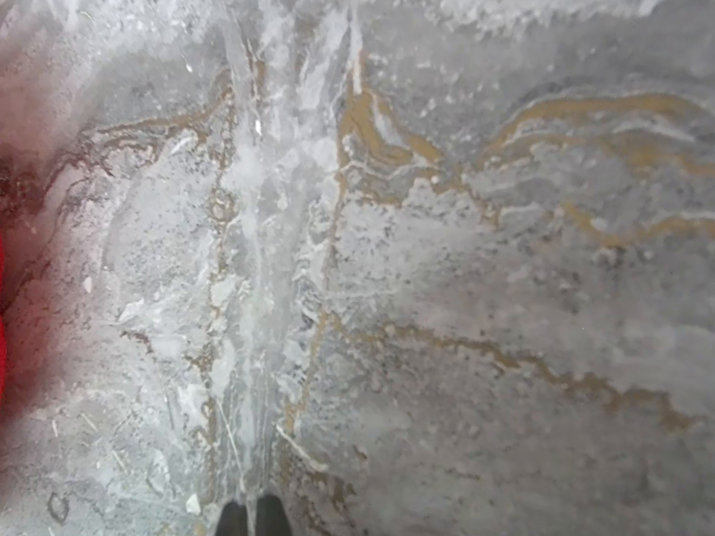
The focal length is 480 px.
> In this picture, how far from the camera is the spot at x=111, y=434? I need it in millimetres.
159
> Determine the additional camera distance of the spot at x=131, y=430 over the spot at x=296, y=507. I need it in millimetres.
25
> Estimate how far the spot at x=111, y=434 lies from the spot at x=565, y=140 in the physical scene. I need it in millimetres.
161
